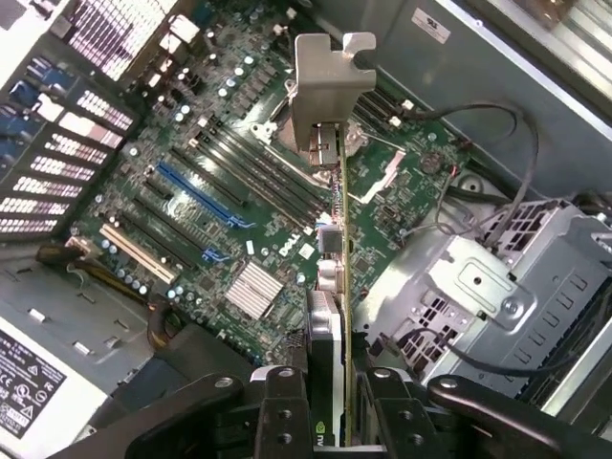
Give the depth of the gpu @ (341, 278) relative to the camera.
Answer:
approx. 14.9 cm
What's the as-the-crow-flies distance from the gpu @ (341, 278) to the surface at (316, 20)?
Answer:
approx. 32.2 cm
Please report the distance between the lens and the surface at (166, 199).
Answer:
approx. 37.4 cm
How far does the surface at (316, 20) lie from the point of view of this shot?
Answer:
approx. 37.3 cm
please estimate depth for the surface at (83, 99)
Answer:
approx. 28.6 cm
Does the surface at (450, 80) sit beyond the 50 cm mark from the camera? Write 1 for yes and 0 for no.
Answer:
0
